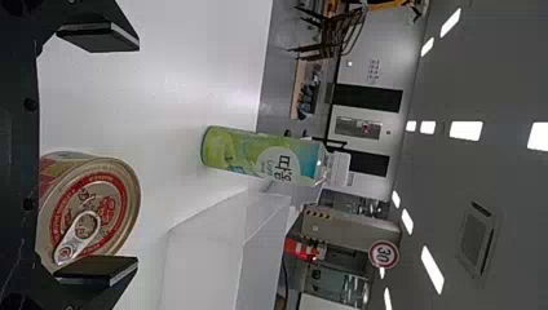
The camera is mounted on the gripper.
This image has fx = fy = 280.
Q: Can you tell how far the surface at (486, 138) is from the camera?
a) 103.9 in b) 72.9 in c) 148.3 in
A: c
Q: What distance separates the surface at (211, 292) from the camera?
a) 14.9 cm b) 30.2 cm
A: b
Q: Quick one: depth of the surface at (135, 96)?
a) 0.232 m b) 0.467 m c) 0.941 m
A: a
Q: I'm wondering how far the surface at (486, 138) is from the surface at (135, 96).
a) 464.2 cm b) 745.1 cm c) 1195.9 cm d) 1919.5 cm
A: a
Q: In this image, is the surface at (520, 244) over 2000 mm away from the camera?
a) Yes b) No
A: a
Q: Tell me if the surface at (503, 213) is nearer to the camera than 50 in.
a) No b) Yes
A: a
